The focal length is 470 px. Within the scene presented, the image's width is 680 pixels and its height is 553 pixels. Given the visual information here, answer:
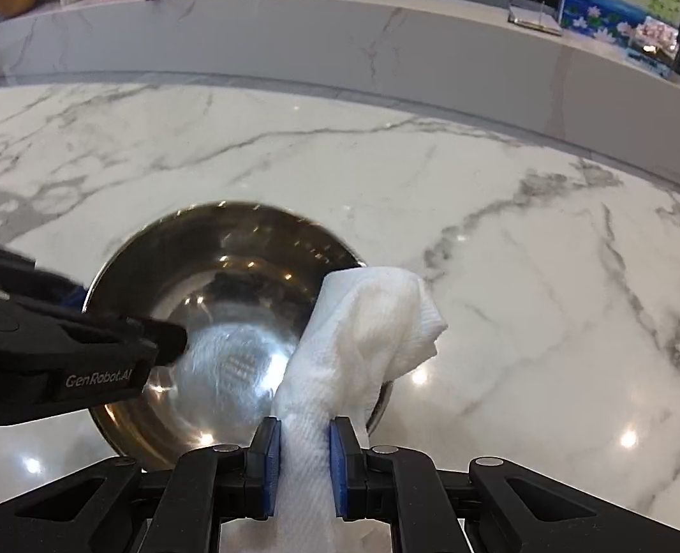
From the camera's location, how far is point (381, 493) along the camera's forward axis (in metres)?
0.093

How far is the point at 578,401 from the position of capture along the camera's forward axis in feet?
0.826

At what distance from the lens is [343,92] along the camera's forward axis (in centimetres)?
143.1

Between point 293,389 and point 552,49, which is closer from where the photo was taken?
point 293,389

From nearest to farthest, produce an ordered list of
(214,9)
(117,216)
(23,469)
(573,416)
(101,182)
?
(23,469) < (573,416) < (117,216) < (101,182) < (214,9)

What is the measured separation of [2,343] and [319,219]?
28.0 cm

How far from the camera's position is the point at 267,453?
103mm

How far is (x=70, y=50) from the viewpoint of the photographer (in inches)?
63.64

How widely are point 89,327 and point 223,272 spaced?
0.094 metres

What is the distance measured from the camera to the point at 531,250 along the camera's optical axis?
341mm

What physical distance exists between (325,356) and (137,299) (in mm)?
110

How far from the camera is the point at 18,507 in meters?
0.059

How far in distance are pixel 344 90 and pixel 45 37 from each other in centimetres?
136.8

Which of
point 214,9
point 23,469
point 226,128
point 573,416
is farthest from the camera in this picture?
point 214,9

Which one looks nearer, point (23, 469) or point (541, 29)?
point (23, 469)

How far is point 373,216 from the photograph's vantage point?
14.16 inches

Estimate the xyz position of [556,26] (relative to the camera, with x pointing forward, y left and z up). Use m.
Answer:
(1.179, -0.651, 0.751)

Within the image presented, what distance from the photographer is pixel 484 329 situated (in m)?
0.287

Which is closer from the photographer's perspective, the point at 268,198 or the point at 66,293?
the point at 66,293

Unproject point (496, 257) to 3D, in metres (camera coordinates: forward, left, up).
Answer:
(0.333, -0.113, 0.015)

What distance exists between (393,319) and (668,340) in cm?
26.0

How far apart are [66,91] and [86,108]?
0.100 m

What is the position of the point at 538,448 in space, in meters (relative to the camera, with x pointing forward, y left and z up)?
(0.231, -0.109, -0.091)
